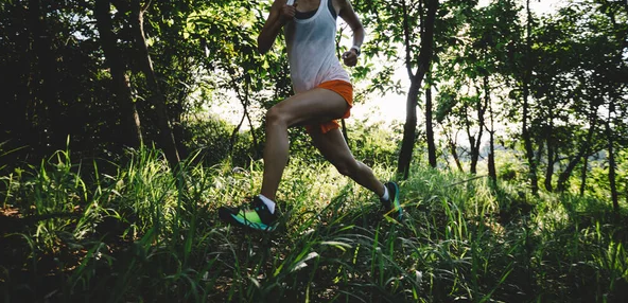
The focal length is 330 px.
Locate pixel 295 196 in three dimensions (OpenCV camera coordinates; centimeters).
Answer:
(-16, 38, 284)

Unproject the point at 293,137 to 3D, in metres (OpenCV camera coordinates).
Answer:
(-0.51, -0.35, 8.24)

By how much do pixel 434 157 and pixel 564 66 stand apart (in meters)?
4.26

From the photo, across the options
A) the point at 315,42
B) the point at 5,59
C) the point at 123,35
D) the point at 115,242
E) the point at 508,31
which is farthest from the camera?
the point at 508,31

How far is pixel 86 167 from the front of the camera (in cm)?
293

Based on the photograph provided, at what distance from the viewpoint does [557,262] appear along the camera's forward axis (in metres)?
1.96

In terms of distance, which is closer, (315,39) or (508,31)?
(315,39)

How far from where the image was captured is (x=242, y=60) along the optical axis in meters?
3.93

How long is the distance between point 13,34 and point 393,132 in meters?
17.5

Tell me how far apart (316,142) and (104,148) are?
312 centimetres

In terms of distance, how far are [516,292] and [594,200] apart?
7.35 meters

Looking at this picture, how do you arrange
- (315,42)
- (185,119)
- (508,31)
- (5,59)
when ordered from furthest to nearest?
1. (185,119)
2. (508,31)
3. (5,59)
4. (315,42)

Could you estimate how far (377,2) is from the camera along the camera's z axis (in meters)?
5.23

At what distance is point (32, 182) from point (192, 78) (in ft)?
27.6

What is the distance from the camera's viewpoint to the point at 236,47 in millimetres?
3703

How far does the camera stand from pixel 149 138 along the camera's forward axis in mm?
7055

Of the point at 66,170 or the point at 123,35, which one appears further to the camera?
the point at 123,35

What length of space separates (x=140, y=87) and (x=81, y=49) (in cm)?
183

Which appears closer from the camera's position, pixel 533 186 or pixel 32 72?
pixel 32 72

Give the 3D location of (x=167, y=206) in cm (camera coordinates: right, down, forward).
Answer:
(-93, 34, 210)

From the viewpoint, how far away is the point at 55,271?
4.44ft

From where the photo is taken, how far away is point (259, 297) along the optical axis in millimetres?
1226

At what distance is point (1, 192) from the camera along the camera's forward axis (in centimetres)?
181
